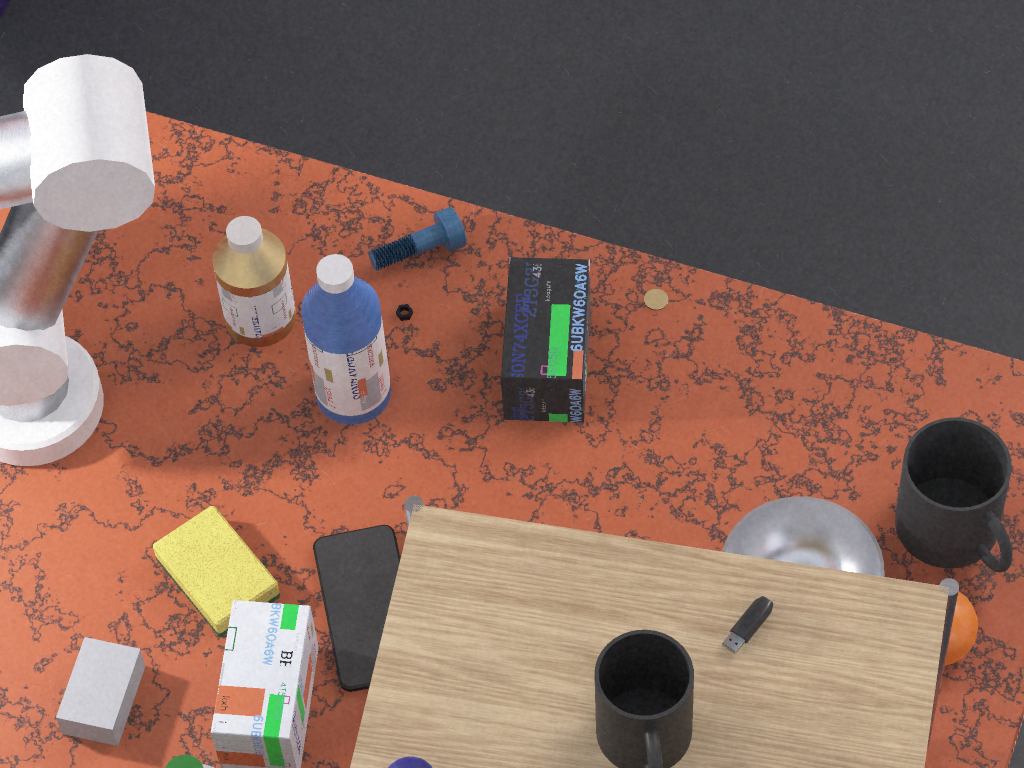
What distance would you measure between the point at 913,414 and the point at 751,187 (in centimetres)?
93.9

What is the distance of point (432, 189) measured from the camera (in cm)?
354.3

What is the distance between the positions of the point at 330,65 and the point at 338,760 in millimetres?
1354

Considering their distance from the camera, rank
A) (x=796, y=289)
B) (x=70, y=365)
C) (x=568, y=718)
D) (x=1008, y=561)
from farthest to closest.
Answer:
(x=796, y=289) > (x=70, y=365) > (x=1008, y=561) > (x=568, y=718)

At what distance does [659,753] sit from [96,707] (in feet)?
1.912

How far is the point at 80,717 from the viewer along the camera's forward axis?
2470mm

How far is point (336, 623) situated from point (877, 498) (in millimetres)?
469

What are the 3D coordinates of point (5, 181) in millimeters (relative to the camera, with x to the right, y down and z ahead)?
(-389, -156, 2348)

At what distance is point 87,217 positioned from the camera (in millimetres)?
2352

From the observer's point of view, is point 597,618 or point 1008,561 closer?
point 597,618

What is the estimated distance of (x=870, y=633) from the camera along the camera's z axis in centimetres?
221.7

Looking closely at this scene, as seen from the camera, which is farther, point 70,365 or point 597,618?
point 70,365

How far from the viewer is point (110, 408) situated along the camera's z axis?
2658mm

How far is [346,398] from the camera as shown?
8.541 feet

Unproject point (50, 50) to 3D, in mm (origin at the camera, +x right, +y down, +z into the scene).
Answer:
(-554, -400, 3669)

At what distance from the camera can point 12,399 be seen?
2.552 meters

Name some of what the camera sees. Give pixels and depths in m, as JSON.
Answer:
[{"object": "phone", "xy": [357, 596], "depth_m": 2.544}, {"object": "bottle", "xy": [254, 284], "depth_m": 2.604}]

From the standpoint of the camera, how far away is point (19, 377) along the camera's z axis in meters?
2.525
